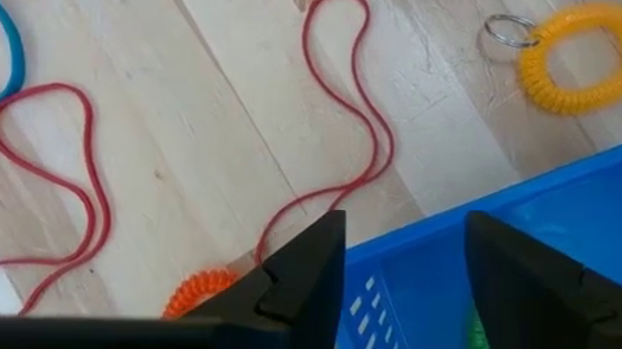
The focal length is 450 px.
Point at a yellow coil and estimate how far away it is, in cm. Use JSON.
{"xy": [562, 100], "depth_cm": 19.3}
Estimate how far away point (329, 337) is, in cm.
8.3
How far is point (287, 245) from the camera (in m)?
0.084
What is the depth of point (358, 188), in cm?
20.0
